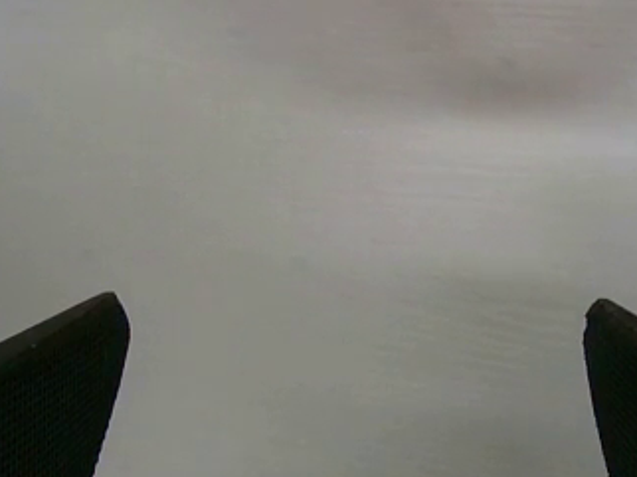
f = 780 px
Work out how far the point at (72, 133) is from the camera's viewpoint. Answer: ~36 cm
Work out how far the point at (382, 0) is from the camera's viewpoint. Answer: ~31 cm
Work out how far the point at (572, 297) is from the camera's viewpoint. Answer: ~29 cm
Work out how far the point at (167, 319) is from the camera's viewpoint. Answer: ~35 cm
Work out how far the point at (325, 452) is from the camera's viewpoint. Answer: ~33 cm
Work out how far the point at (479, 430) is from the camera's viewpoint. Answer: ~31 cm
